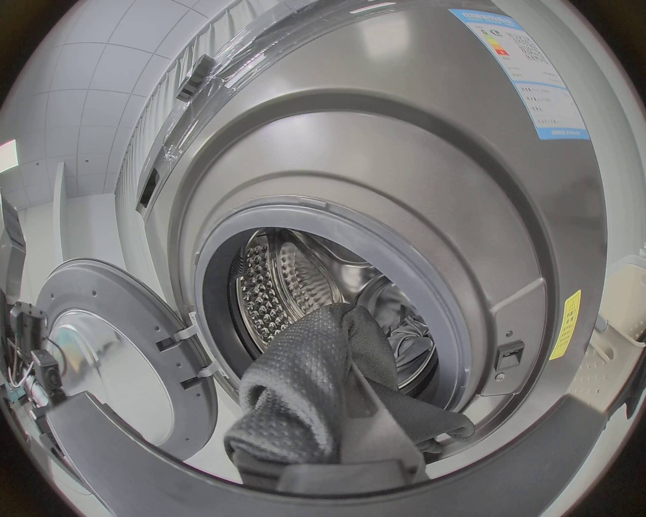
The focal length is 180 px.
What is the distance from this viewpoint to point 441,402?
0.10m

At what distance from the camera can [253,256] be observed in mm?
447

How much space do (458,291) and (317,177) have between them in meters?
0.11

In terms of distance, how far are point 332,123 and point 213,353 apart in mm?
338

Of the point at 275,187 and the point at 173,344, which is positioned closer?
the point at 275,187

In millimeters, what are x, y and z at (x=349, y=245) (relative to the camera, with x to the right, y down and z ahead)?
(15, -8, 104)

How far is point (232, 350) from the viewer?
242 mm

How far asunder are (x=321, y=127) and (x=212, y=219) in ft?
0.46

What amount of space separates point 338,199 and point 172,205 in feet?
0.71

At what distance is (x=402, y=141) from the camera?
3.14 inches

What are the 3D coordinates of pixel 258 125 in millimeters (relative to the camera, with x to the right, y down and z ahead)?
(-50, -103, 109)

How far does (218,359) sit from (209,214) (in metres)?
0.23

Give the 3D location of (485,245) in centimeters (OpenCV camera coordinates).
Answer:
(9.1, -0.8, 7.6)

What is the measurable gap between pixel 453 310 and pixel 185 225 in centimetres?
28.2

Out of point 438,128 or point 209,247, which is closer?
point 438,128

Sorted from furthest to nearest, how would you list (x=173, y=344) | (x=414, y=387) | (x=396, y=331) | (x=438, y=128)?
(x=396, y=331), (x=173, y=344), (x=414, y=387), (x=438, y=128)

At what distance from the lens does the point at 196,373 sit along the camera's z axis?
8.36 inches

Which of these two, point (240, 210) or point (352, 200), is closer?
point (352, 200)

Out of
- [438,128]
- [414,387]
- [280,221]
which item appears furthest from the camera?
[414,387]

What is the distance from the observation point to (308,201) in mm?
109

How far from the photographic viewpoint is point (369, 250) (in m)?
0.10

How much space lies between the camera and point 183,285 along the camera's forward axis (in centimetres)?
22.5

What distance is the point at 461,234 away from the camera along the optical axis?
82 millimetres
